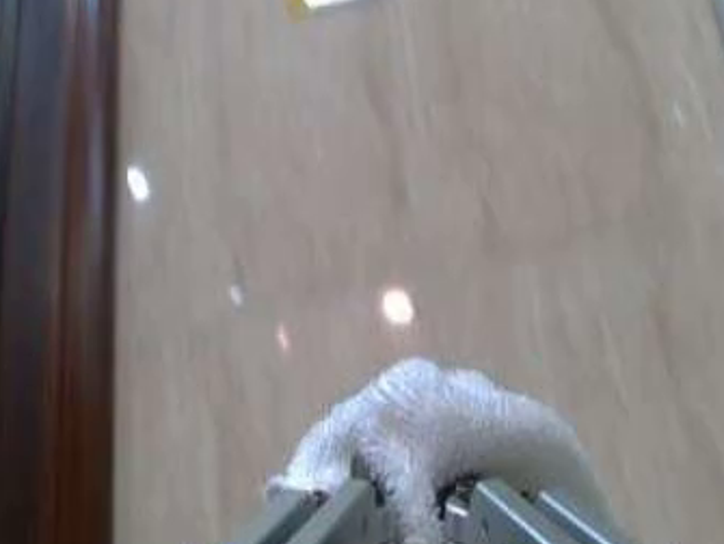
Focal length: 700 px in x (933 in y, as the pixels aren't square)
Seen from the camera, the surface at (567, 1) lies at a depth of 59.8 cm.
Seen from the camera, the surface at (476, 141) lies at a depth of 57.9 cm.
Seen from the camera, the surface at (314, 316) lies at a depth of 56.5 cm.
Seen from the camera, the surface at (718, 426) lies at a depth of 48.4 cm.
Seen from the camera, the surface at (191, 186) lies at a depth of 62.3 cm.
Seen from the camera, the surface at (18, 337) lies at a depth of 71.8 cm.
